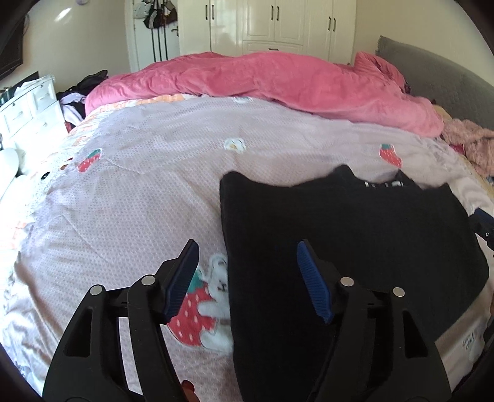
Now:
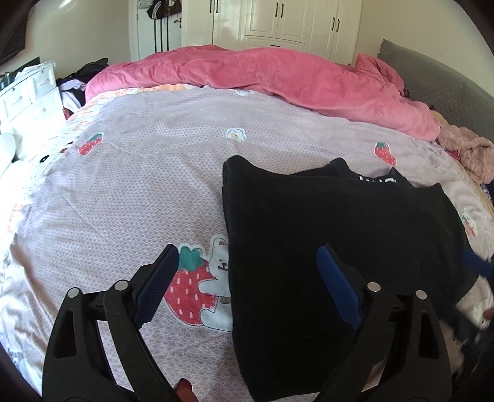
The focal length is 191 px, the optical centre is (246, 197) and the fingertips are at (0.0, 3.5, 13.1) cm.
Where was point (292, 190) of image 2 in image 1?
[292, 203]
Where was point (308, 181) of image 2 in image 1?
[310, 191]
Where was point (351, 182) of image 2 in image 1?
[356, 190]
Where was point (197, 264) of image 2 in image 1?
[196, 286]
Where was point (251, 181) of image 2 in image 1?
[249, 196]
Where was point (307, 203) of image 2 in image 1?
[309, 218]
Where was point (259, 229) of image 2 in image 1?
[259, 249]
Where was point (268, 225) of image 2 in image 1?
[268, 244]
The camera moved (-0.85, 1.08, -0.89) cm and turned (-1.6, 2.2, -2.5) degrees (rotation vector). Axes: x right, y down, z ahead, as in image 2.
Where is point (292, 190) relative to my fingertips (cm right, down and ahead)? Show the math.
In image 1: (292, 203)
Lens distortion: small
With the camera's turn undone = (292, 203) rotated by (1.6, -2.2, 2.5) degrees = (284, 199)
Parallax in y = 199 − 190 = 9 px, too small to triangulate
Depth by eye ≈ 19.5 cm
Right of the camera = (x − centre x) × depth ÷ focal length = (292 − 246) × 19.5 ÷ 191 = 4.7 cm
Down from the camera = (y − centre y) × depth ÷ focal length = (190 − 197) × 19.5 ÷ 191 = -0.7 cm
Offset = (right, down, depth) − fingertips = (4.7, -0.7, 19.5) − (0.0, 3.5, 13.1) = (4.7, -4.2, 6.4) cm
If I closed now, would that point be between the fingertips? no
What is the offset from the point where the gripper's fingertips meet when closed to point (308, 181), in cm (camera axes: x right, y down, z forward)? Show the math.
In image 1: (310, 191)
Lens distortion: small
With the camera's turn undone = (310, 191) rotated by (1.6, -2.2, 2.5) degrees = (302, 188)
Parallax in y = 188 − 181 = 7 px, too small to triangulate
Depth by eye ≈ 21.1 cm
Right of the camera ≈ 7.1 cm
Down from the camera ≈ -1.8 cm
Offset = (right, down, depth) − fingertips = (7.1, -1.8, 21.1) − (0.0, 3.5, 13.1) = (7.1, -5.3, 8.0) cm
If I closed now, would that point be between the fingertips? no
